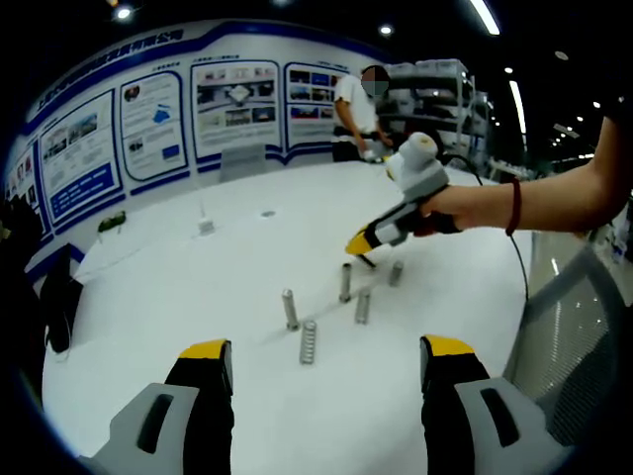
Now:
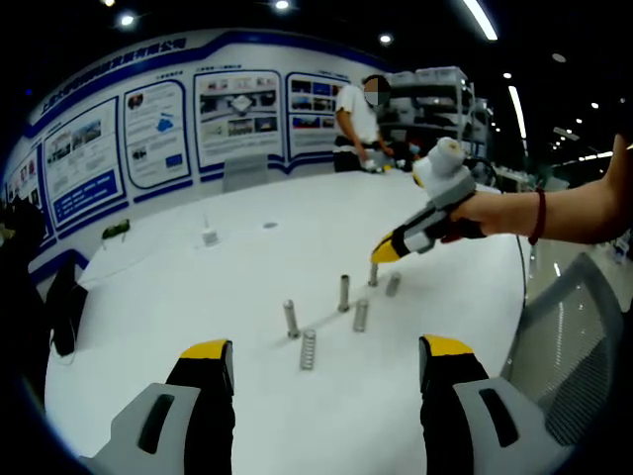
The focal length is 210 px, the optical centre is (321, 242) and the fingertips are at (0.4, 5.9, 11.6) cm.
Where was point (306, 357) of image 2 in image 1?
[306, 350]
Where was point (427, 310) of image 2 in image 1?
[429, 301]
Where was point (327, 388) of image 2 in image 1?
[329, 383]
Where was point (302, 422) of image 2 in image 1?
[302, 419]
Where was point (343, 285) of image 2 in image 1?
[345, 274]
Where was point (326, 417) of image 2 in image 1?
[328, 414]
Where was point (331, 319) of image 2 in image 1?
[332, 309]
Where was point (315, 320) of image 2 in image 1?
[315, 310]
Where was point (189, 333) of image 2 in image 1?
[186, 327]
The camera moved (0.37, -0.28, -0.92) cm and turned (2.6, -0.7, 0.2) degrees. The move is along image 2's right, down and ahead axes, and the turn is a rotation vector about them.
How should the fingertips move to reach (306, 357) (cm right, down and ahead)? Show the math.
Match in image 1: (306, 350)
Lens distortion: too large to triangulate
Depth ≈ 21.8 cm
Right of the camera ≈ -1.8 cm
Down from the camera ≈ 13.3 cm
From the fingertips = (right, down, depth) - fingertips = (-1.8, 13.3, 21.8) - (0.4, 5.9, 11.6) = (-2.2, 7.4, 10.2) cm
Between the fingers? no
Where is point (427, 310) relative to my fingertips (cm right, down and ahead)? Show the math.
Match in image 1: (429, 301)
Lens distortion: too large to triangulate
Depth ≈ 27.5 cm
Right of the camera ≈ 15.9 cm
Down from the camera ≈ 10.2 cm
From the fingertips = (right, down, depth) - fingertips = (15.9, 10.2, 27.5) - (0.4, 5.9, 11.6) = (15.5, 4.3, 15.9) cm
Between the fingers? no
